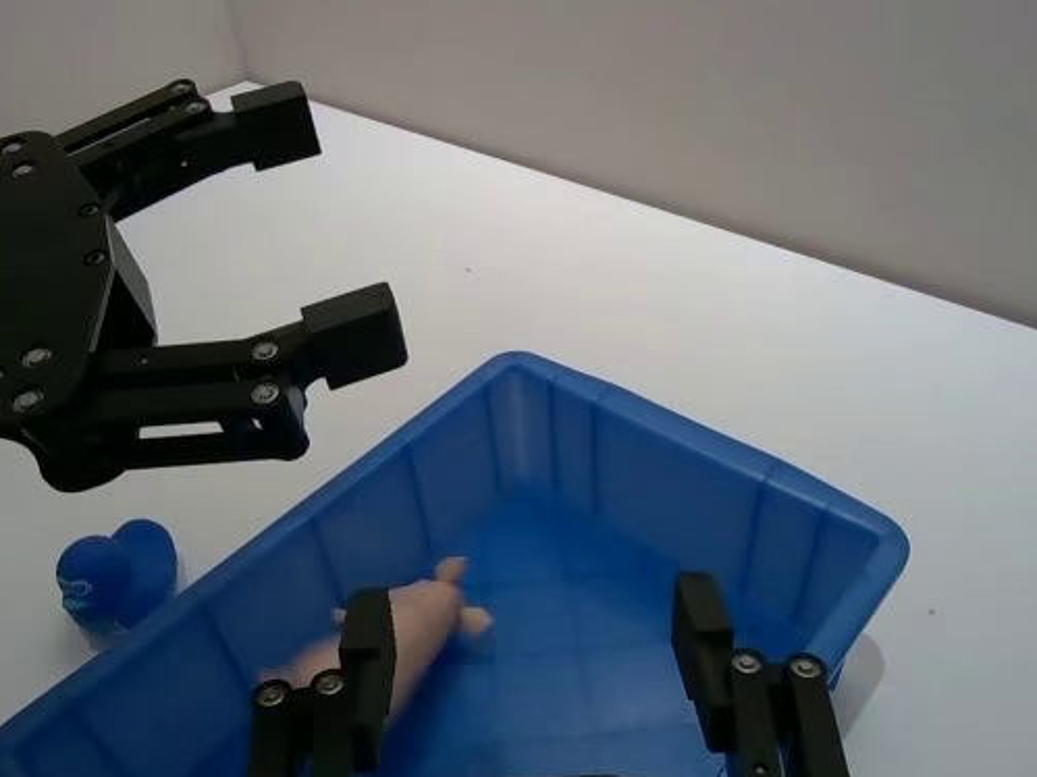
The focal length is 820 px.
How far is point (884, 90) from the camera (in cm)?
44.7
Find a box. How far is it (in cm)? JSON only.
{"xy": [680, 445], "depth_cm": 31.0}
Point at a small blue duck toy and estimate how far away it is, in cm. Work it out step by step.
Position in the image: (115, 574)
Edges: (63, 599), (177, 559)
Apparent span = sqrt((177 - 63)**2 + (599 - 559)**2) = 121 px
Physical span ~ 4.7 cm
Depth = focal length * physical span / apparent span = 820 * 4.7 / 121 = 31.9 cm
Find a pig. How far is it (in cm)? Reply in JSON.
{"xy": [433, 620], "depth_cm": 30.8}
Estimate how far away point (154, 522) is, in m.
0.36
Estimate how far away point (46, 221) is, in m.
0.17
